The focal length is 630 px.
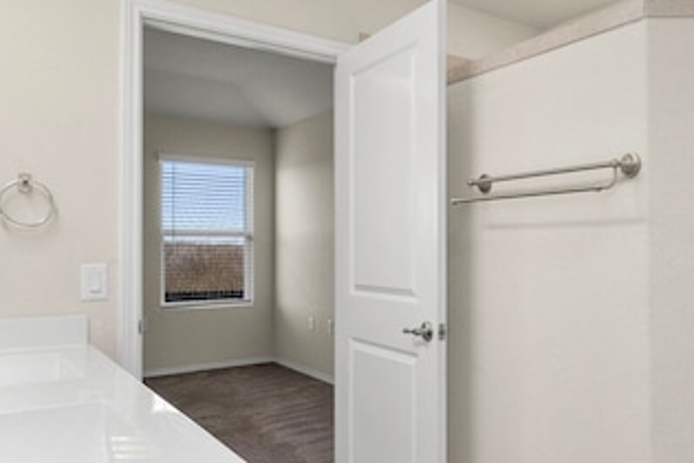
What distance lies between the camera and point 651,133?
4.86ft

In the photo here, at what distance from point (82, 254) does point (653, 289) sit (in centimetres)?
189

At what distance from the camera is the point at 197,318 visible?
6.40 meters

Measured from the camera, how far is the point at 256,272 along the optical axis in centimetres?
668

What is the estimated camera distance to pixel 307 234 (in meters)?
6.08

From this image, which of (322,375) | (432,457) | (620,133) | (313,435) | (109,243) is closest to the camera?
(620,133)

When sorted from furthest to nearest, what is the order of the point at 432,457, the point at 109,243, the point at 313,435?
the point at 313,435 > the point at 109,243 > the point at 432,457

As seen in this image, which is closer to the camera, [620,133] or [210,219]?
[620,133]

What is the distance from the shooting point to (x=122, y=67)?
2465mm

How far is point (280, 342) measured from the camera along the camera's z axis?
655 cm

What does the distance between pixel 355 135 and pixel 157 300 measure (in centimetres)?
420

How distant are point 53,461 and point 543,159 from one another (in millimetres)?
1406

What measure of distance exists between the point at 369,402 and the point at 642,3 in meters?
1.70

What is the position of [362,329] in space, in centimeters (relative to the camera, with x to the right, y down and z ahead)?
(8, 38, 249)

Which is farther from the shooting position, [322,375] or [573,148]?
[322,375]

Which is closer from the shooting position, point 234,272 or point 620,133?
point 620,133

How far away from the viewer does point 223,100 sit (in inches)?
234

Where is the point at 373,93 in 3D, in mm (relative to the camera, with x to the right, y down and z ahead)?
(120, -524, 2434)

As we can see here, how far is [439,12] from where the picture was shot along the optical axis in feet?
6.71

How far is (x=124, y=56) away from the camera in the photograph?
247 centimetres

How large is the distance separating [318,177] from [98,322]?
3652mm

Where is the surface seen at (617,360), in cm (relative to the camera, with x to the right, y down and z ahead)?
(73, 35, 157)

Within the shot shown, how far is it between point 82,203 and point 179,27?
750mm
